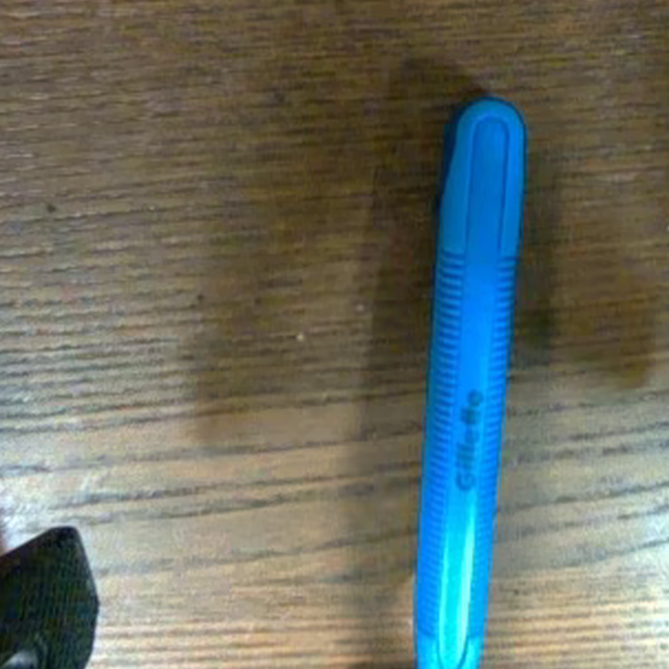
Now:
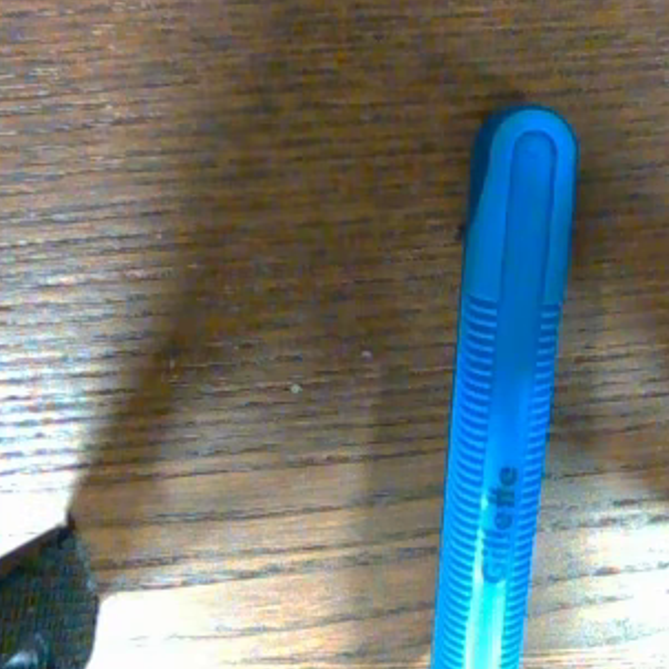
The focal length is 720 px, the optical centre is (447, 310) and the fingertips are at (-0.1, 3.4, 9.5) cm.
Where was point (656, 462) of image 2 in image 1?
[605, 401]
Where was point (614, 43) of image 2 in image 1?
[556, 49]
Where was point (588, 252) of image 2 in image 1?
[538, 221]
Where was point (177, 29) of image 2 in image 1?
[207, 41]
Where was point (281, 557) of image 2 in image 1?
[288, 487]
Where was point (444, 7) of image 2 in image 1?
[420, 22]
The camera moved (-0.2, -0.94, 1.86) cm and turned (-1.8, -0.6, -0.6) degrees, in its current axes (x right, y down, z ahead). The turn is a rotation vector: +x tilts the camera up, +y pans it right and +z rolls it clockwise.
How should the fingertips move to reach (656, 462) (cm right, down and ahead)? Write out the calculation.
Same point in image 1: (605, 401)
Lens distortion: small
With the camera's turn undone = (605, 401) rotated by (1.8, 0.6, 0.6) degrees = (612, 380)
Shift in y = 380 − 462 = -82 px
Pixels from centre = 380 − 310 = 70 px
Depth = (focal length × move down − pixels from centre × move ahead) / shift = (720 × (-0.94) − 70 × 1.86) / (-82) = (-676.8 − 130.2) / (-82) = -807 / (-82) = 9.8 cm
Right of the camera = (x − centre x) × depth / focal length = (656 − 447) × 9.8 / 720 = 2.8 cm
Down from the camera = (y − centre y) × depth / focal length = (462 − 310) × 9.8 / 720 = 2.1 cm
Offset = (right, down, depth) − fingertips = (2.8, 2.1, 9.8) − (-0.1, 3.4, 9.5) = (2.9, -1.3, 0.3) cm
Between the fingers? maybe
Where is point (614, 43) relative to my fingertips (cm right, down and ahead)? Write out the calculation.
Same point in image 1: (556, 49)
Lens distortion: small
With the camera's turn undone = (556, 49) rotated by (1.8, 0.6, 0.6) degrees = (568, 24)
Shift in x = 568 − 614 = -46 px
Pixels from centre = 568 − 447 = 121 px
Depth = (focal length × move right − pixels from centre × move ahead) / shift = (720 × (-0.2) − 121 × 1.86) / (-46) = (-144 − 225.06) / (-46) = -369.06 / (-46) = 8.0 cm
Right of the camera = (x − centre x) × depth / focal length = (614 − 447) × 8.0 / 720 = 1.9 cm
Down from the camera = (y − centre y) × depth / focal length = (43 − 310) × 8.0 / 720 = -3.0 cm
Offset = (right, down, depth) − fingertips = (1.9, -3.0, 8.0) − (-0.1, 3.4, 9.5) = (2.0, -6.4, -1.5) cm
Between the fingers? no
